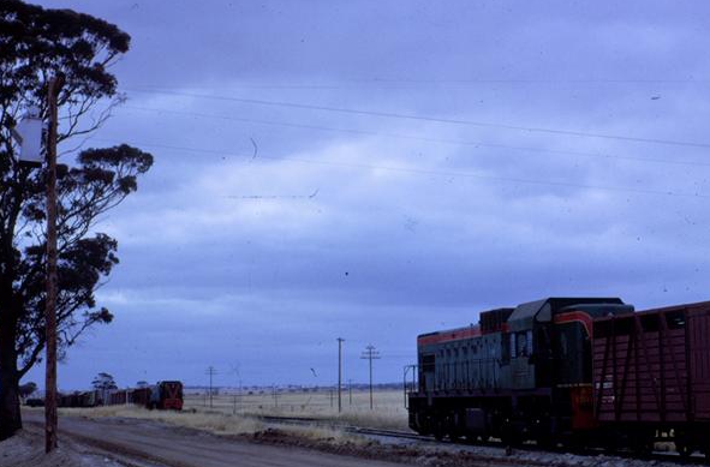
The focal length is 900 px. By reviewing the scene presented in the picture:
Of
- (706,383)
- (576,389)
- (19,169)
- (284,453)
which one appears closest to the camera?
(706,383)

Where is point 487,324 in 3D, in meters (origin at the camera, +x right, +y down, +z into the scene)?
(4.71, 3.26, 31.78)

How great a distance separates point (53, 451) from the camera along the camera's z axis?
26.5 m

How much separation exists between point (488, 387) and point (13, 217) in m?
22.1

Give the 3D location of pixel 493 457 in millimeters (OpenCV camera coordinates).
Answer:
(3873, 6300, 24905)

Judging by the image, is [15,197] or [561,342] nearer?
[561,342]

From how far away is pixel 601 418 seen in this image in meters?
24.7

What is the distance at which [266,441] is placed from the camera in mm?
38754

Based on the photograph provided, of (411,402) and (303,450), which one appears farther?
(411,402)

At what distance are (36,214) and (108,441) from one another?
10718 millimetres

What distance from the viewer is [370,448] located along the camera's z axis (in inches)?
1231

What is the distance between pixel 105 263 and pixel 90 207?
4.34 m

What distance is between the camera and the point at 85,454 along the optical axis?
92.4ft

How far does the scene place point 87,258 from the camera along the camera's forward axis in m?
43.6

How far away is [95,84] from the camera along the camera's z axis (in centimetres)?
3917

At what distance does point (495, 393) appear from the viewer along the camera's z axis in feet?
99.0

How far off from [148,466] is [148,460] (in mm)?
3074

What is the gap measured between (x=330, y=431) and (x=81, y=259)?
14428 mm

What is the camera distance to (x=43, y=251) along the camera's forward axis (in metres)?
42.0

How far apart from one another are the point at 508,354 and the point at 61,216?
2209cm

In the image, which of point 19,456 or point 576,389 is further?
point 19,456

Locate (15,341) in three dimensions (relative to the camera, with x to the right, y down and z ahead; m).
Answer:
(-15.90, 5.08, 42.75)

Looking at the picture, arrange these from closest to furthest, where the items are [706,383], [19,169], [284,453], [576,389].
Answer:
[706,383] → [576,389] → [284,453] → [19,169]
